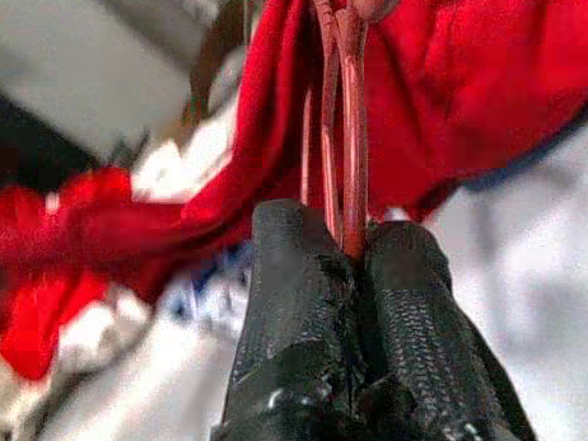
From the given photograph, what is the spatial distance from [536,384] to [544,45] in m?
0.140

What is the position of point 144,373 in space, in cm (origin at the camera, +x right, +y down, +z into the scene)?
(-12.3, 12.5, 42.8)

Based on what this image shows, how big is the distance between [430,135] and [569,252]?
0.264 ft

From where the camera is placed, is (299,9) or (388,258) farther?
(299,9)

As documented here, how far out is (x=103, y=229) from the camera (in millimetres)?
222

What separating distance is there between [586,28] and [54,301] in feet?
1.710

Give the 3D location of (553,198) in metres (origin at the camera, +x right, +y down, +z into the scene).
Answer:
(0.105, -0.009, 0.206)

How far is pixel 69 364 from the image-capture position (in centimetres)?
51.1

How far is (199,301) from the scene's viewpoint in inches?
11.25

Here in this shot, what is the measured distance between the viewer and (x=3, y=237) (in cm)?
22.9

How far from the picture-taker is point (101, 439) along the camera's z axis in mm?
425

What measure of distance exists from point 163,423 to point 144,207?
0.632 feet

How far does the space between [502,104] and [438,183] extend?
0.052 m

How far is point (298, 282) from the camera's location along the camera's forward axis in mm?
68

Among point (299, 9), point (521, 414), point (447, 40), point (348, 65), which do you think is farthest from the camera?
point (447, 40)

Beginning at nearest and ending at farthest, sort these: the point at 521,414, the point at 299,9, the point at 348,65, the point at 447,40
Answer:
the point at 521,414, the point at 348,65, the point at 299,9, the point at 447,40

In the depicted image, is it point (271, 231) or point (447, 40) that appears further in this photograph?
point (447, 40)

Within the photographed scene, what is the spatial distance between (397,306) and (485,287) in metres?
0.156

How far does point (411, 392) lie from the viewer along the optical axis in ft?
0.196

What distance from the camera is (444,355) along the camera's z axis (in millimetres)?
61

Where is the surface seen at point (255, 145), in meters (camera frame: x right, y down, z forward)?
(-0.015, -0.029, 0.195)

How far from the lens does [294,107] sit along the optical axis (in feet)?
0.614
